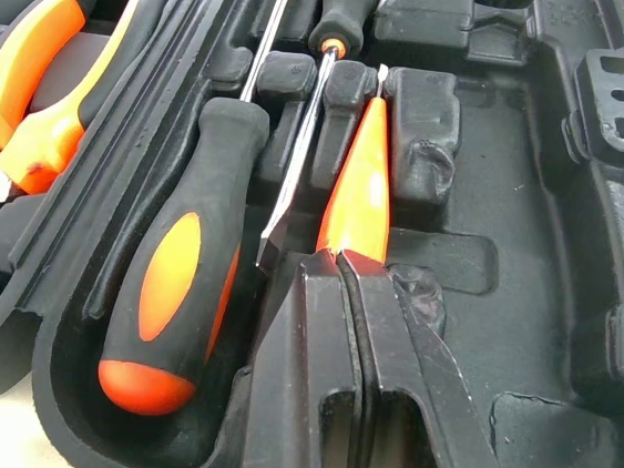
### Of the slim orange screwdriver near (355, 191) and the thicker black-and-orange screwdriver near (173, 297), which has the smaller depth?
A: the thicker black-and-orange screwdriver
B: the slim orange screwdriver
A: the thicker black-and-orange screwdriver

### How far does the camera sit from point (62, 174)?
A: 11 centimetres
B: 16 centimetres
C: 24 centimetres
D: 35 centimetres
A: 11 centimetres

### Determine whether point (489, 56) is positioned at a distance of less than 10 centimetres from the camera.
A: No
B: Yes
A: No

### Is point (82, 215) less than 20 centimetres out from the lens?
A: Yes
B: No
A: Yes

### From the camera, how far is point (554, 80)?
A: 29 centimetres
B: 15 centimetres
B: 15 centimetres

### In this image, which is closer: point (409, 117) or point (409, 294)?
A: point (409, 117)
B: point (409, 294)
B: point (409, 294)

